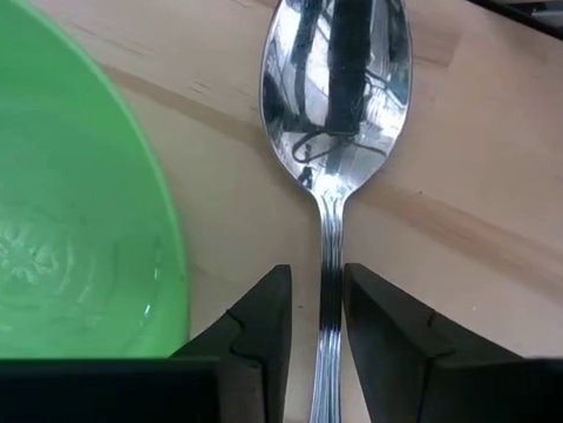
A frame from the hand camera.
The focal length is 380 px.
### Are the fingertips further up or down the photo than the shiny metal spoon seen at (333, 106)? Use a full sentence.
In the photo, the fingertips appear further down.

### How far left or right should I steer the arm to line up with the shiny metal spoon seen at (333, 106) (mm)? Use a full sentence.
To line the gripper up with the shiny metal spoon seen at (333, 106), it needs to move 2 mm to the right.

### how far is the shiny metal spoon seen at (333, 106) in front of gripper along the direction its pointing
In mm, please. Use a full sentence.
Depth-wise, along the approach, the shiny metal spoon seen at (333, 106) lies in front of the fingers by 5 mm.

